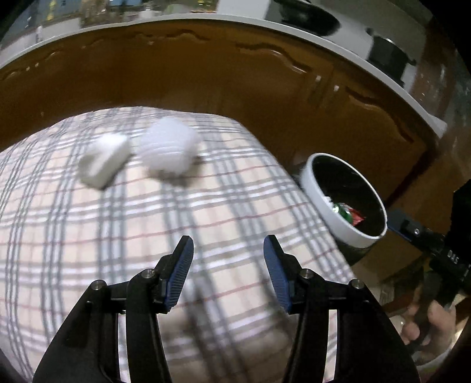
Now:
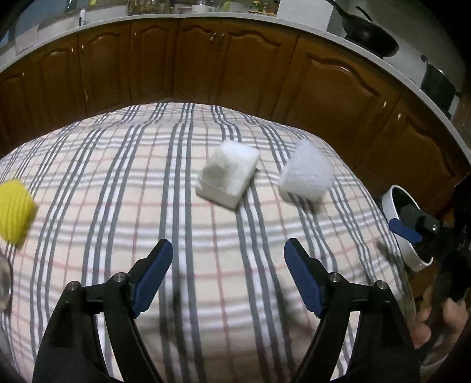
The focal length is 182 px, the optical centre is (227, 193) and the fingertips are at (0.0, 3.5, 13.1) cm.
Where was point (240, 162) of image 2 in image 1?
[106, 149]
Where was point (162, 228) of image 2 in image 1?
[52, 209]
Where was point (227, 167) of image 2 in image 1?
[95, 154]
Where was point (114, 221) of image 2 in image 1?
[27, 207]
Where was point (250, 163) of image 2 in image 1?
[114, 148]
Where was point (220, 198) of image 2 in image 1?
[89, 180]
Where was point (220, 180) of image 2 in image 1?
[87, 166]
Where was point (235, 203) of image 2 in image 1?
[102, 184]
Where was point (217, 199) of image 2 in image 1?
[90, 182]
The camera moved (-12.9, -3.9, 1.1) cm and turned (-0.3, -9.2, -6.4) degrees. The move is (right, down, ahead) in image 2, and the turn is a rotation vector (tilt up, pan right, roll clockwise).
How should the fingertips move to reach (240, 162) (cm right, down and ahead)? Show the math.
Same point in image 1: (106, 149)
Lens distortion: too large to triangulate
Depth ~ 20.1 cm
Right of the camera = (x - centre x) * depth / focal length = (240 - 227) * 20.1 / 182 = 1.4 cm
Down from the camera = (y - centre y) * depth / focal length = (162 - 193) * 20.1 / 182 = -3.4 cm
From the fingertips = (right, down, depth) - fingertips = (1.4, -3.4, 20.1) - (0.0, 3.5, 13.1) = (1.4, -6.9, 7.0) cm
Between the fingers? no
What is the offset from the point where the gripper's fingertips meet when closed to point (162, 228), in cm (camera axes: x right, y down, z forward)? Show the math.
Same point in image 1: (52, 209)
Lens distortion: too large to triangulate
Depth ~ 16.8 cm
Right of the camera ~ -6.3 cm
Down from the camera ~ 3.4 cm
From the fingertips = (right, down, depth) - fingertips = (-6.3, 3.4, 16.8) - (0.0, 3.5, 13.1) = (-6.3, -0.1, 3.7) cm
Between the fingers? no
